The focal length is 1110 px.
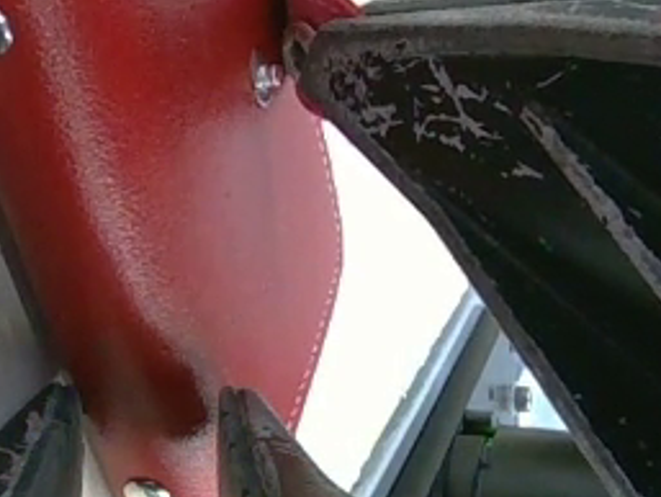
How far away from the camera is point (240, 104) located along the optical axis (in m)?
0.16

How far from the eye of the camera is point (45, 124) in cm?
11.9

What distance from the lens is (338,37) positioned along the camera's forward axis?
151 millimetres

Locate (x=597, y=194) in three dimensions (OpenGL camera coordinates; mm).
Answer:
(29, 6, -131)

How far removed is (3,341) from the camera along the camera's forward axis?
0.14m

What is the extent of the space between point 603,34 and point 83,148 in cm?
5.6

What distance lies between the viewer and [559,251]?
143 millimetres

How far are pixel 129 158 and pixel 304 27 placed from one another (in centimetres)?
4.8

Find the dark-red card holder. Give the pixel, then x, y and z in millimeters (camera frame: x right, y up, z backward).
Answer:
(135, 109), at (-23, 16, -127)

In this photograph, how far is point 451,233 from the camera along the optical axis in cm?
15.1

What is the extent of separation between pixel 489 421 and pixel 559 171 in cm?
22.7

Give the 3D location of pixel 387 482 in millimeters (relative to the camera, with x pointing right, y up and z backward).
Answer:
(14, -64, -310)

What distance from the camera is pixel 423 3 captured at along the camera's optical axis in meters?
0.15

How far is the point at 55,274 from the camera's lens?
0.431 feet

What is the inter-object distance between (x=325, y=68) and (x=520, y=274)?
0.125 feet
